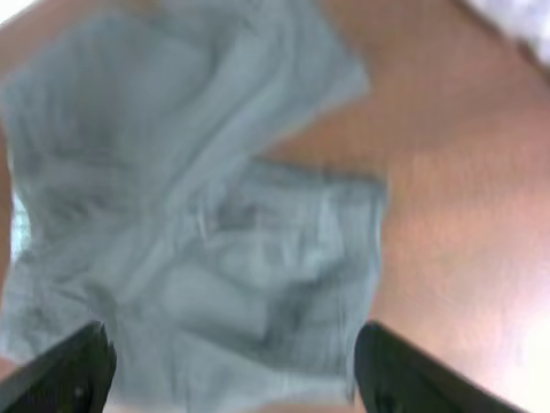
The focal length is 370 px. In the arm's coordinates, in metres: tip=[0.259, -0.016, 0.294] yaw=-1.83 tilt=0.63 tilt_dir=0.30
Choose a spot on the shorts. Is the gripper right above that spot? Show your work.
Shorts: pixel (190, 218)
Where the gripper would land: (341, 267)
Gap right in the image ≈ -0.165 m
Gap up in the image ≈ 0.052 m
Image right, in the arm's axes = (cos(yaw), sin(yaw)) = (cos(-1.83), sin(-1.83)) = (-0.256, -0.967)
Image up, in the arm's axes = (-sin(yaw), cos(yaw)) = (0.967, -0.256)
Move = gap right × image right + gap up × image up = -0.165 × (-0.256, -0.967) + 0.052 × (0.967, -0.256) = (0.093, 0.146) m
New position = tip + move = (0.259, -0.016) + (0.093, 0.146) = (0.352, 0.130) m
Length of the move = √(0.093² + 0.146²) = 0.173 m
Lined up (within 0.02 m)? 0.173 ≥ 0.02, so no
